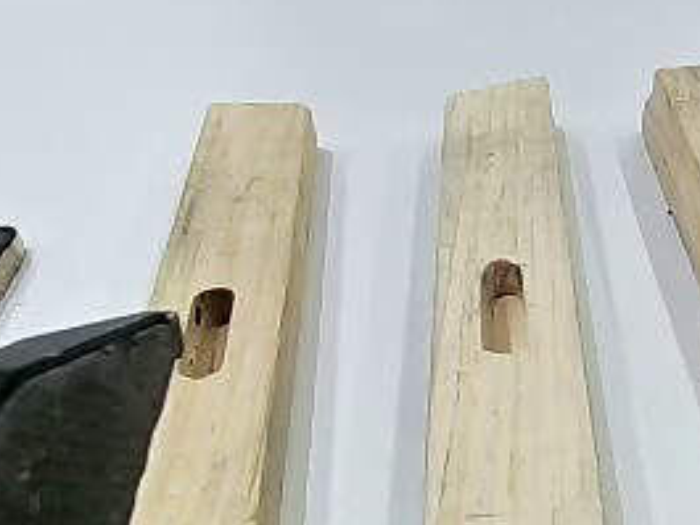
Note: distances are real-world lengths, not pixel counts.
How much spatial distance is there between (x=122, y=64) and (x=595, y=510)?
0.283 metres

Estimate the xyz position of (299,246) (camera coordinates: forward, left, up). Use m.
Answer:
(0.228, 0.013, 0.004)

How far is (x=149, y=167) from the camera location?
292mm

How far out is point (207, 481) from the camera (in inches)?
6.40

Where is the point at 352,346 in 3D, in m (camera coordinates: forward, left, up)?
(0.213, -0.001, -0.023)

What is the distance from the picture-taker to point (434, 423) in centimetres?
16.5

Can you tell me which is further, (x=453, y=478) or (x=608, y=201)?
(x=608, y=201)

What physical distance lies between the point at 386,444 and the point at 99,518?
112 mm

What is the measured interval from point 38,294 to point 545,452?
0.162 meters

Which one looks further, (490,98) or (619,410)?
(490,98)

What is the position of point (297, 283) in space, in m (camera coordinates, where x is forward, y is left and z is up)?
(0.218, 0.014, -0.006)

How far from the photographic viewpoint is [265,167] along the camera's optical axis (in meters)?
0.246

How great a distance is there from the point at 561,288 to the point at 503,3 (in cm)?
20.6

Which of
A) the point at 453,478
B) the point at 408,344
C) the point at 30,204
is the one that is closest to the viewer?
the point at 453,478

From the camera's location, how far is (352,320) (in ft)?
0.721

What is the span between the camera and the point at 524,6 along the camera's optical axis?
13.74 inches

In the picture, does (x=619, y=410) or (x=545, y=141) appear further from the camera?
(x=545, y=141)

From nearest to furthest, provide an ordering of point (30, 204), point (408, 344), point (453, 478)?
point (453, 478), point (408, 344), point (30, 204)

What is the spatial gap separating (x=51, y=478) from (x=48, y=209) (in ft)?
0.722

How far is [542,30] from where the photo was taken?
13.00 inches

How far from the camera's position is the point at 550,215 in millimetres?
209

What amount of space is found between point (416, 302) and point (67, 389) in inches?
5.88

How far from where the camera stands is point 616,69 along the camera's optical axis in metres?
0.299
